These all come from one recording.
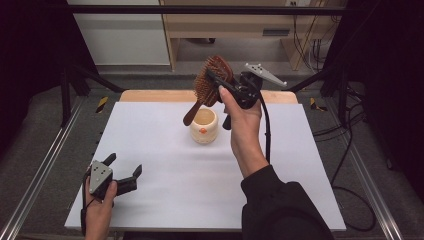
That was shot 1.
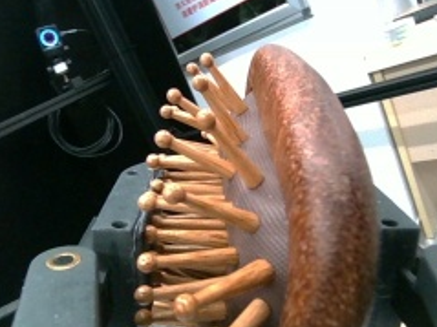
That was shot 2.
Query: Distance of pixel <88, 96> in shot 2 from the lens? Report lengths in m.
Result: 1.45
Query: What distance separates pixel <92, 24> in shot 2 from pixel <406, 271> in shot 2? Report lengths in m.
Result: 1.49
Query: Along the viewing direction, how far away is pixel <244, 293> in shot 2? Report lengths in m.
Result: 0.08
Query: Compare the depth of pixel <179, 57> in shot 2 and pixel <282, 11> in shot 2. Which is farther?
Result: pixel <179, 57> in shot 2
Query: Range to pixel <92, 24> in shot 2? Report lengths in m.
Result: 1.40
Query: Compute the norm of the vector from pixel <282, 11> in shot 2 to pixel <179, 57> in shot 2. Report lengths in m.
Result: 0.48
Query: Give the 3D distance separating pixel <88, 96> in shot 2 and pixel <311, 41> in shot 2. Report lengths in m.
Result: 0.81
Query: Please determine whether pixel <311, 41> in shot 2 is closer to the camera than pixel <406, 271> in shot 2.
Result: No
